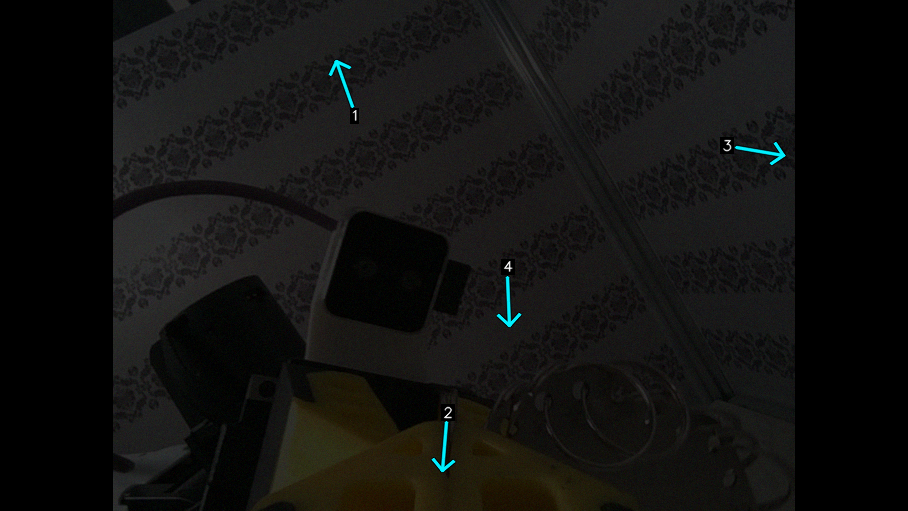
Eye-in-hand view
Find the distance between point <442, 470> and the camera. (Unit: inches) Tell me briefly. Point <442, 470> sits 2.8 inches from the camera.
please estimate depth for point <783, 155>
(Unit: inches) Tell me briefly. The distance from the camera to point <783, 155> is 19.3 inches.
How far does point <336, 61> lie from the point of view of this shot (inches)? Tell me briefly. The z-distance from the camera to point <336, 61> is 29.9 inches.
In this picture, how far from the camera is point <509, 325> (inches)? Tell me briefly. The distance between the lens and point <509, 325> is 30.6 inches.
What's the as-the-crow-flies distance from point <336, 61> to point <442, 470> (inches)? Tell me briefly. Point <336, 61> and point <442, 470> are 30.9 inches apart.
